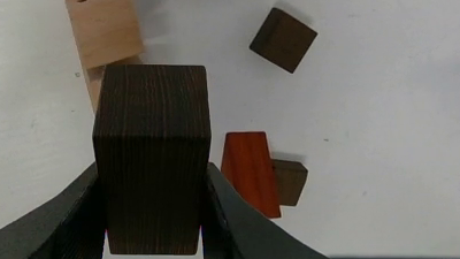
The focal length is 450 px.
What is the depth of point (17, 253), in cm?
7.3
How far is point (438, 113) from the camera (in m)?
0.345
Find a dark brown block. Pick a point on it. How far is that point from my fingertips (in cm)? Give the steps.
Where the fingertips would meet: at (154, 167), depth: about 14.9 cm
Dark brown block: at (284, 38), depth: about 27.1 cm
Forward = object depth - fingertip depth = 27.1 - 14.9 = 12.2 cm
Right of the fingertips: about 7.4 cm
Down from the fingertips: about -6.3 cm
Total distance = sqrt(forward^2 + right^2 + down^2) = sqrt(12.2^2 + 7.4^2 + (-6.3)^2) = 15.6 cm
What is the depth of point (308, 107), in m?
0.312
